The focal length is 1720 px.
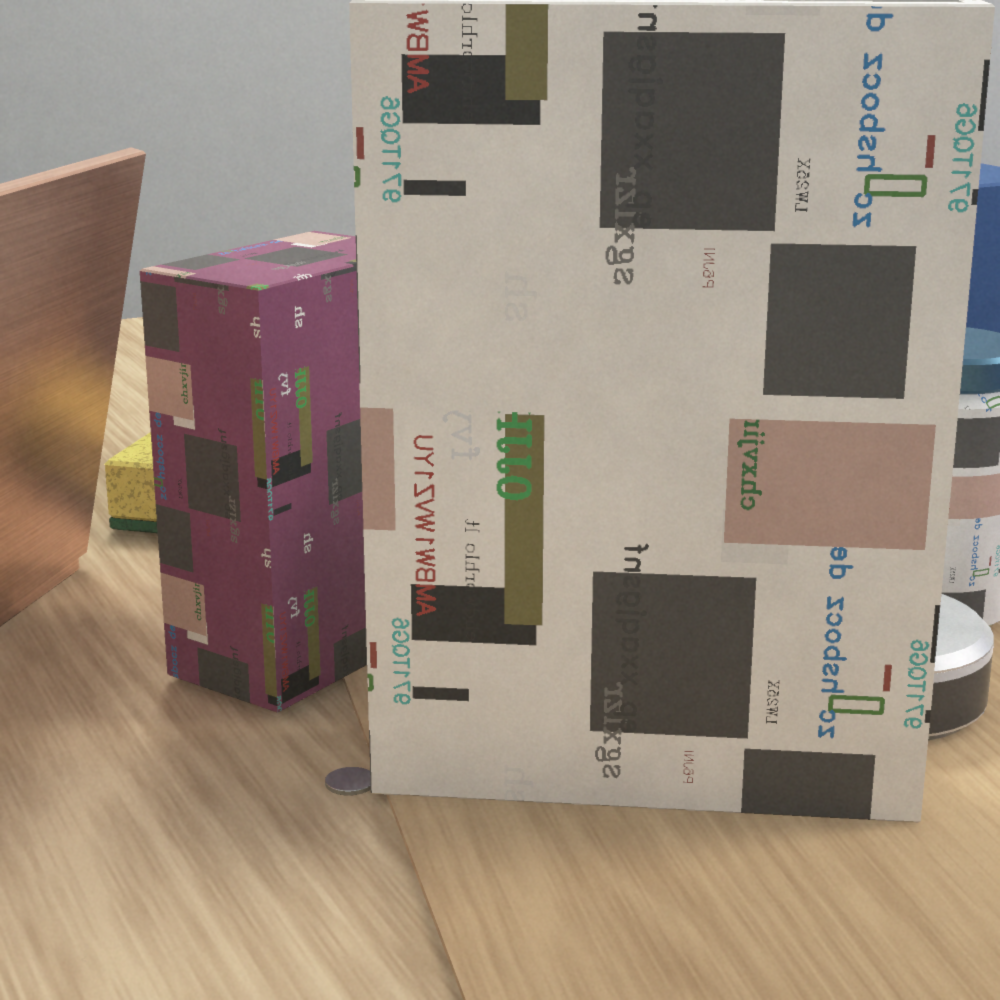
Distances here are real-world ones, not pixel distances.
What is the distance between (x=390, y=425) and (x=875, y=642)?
17.7 cm

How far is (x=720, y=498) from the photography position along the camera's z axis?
0.563 meters

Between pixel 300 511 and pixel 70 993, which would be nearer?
pixel 70 993

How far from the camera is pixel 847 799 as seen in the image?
1.947ft

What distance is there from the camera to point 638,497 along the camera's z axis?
56.6 cm

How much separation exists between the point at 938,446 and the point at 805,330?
0.058 m

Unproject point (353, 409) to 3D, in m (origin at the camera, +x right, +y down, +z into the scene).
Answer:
(-0.058, -0.036, 0.676)

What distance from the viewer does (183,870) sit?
1.869ft

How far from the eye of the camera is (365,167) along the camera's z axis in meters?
0.540

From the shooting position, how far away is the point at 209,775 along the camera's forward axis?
2.073 ft

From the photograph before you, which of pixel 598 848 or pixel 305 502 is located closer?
pixel 598 848

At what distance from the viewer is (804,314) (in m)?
0.540

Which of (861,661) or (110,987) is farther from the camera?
(861,661)

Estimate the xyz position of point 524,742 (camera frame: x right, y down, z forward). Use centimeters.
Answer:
(0.9, 8.5, 60.0)

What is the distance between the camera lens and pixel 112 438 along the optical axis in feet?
3.384

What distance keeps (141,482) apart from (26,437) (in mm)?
136

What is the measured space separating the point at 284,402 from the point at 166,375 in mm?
52
